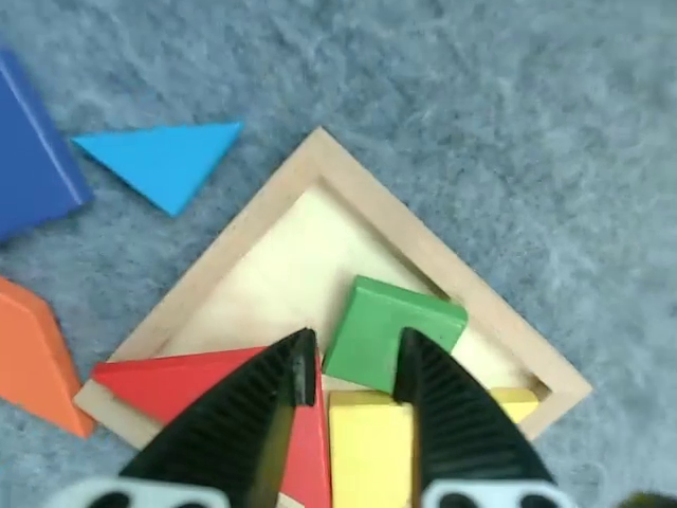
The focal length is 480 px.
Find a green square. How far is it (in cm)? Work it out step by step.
Position in the image: (386, 329)
Edge pixels: (381, 390), (411, 290)
Size in the image = sqrt((411 - 381)^2 + (390 - 290)^2) = 104 px
Actual size: about 3.4 cm
Distance = focal length * actual size / size in the image = 480 * 3.4 / 104 = 15.7 cm
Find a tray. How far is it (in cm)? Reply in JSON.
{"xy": [318, 143], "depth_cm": 13.2}
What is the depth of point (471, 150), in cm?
14.0
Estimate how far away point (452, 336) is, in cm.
14.5
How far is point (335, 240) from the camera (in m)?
0.146
